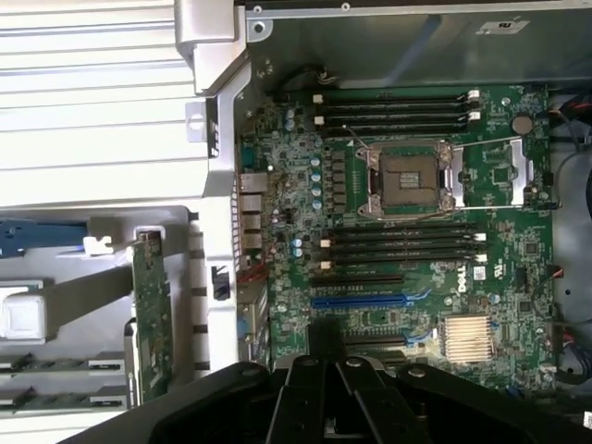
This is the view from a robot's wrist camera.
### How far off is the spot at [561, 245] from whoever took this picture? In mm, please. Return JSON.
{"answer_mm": 357}

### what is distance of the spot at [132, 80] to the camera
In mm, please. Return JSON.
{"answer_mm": 377}

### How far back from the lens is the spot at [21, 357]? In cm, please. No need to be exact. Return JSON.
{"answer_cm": 37}

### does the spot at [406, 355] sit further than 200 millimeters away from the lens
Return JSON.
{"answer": true}

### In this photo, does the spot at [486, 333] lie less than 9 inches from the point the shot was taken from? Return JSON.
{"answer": false}

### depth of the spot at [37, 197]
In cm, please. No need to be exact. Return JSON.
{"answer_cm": 38}

